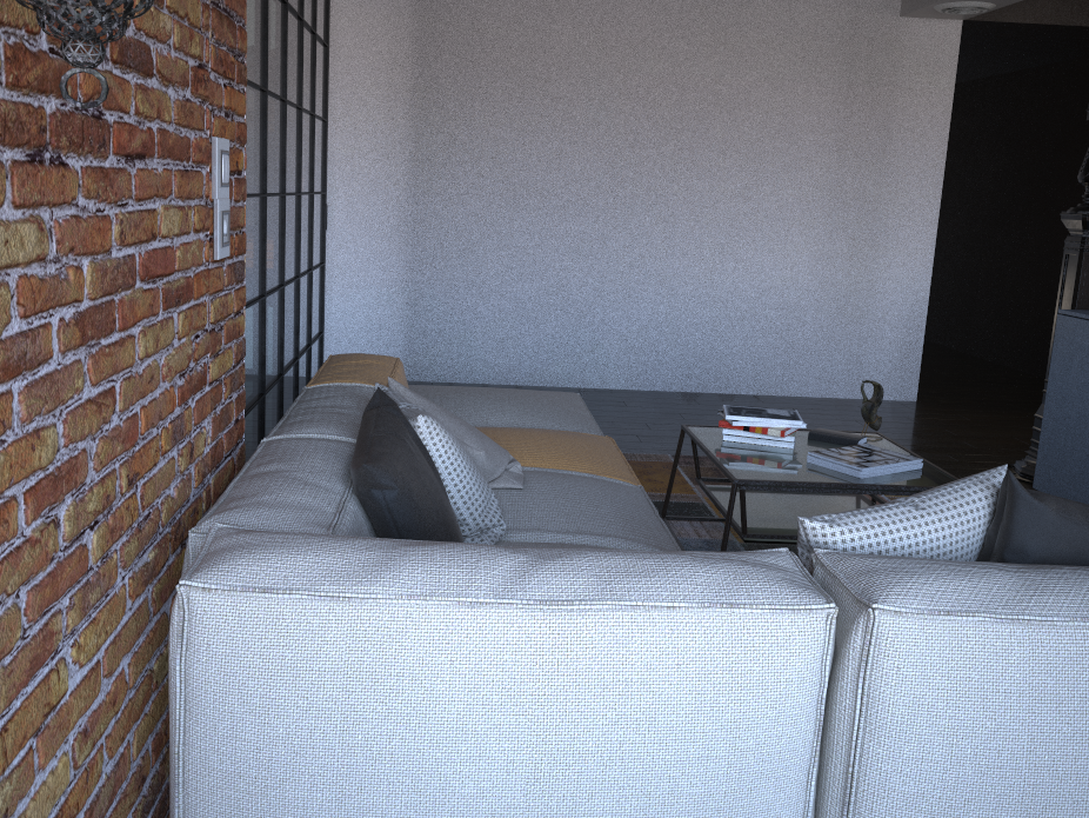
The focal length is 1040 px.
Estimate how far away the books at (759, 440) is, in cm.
377.4
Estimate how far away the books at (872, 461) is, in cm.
345.5
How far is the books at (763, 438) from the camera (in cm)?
377.0
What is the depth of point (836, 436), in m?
3.784
